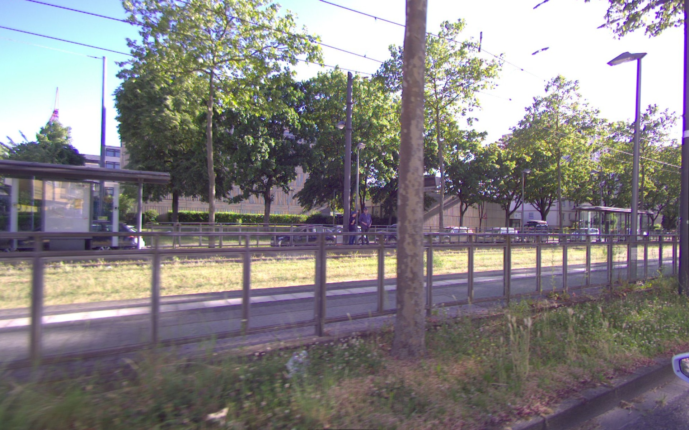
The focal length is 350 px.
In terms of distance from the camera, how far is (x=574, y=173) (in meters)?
46.0

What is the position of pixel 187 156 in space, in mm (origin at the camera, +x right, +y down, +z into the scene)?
(-15268, -5589, 33790)

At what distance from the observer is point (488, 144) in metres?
39.4

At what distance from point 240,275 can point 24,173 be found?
8385 millimetres

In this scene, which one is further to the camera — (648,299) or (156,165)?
(156,165)

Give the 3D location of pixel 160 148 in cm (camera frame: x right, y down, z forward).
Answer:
(-1937, -695, 3676)

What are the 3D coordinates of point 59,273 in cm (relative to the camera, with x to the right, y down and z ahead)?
(-681, 128, 836)

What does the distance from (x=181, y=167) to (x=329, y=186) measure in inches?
688

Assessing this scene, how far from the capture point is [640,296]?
234 inches

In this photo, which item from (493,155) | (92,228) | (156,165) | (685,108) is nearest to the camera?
(685,108)

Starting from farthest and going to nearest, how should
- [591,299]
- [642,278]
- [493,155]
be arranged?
[493,155] → [642,278] → [591,299]

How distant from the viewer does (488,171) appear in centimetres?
3896

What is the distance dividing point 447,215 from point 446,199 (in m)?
2.37

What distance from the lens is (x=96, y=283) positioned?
23.1 feet

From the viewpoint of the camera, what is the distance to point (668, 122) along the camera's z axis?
103 ft

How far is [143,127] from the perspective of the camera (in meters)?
31.0

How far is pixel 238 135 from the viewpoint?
83.3ft

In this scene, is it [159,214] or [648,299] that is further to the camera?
[159,214]

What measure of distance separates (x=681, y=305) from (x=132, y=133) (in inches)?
1579

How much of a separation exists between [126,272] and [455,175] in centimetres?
3337

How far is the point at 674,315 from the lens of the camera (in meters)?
4.78

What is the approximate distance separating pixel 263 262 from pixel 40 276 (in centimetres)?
539

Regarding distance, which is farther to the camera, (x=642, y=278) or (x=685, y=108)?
(x=642, y=278)
